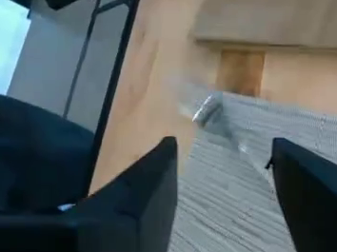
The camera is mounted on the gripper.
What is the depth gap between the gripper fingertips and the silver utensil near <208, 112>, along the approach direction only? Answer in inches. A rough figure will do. 6
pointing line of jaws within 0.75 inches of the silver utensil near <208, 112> No
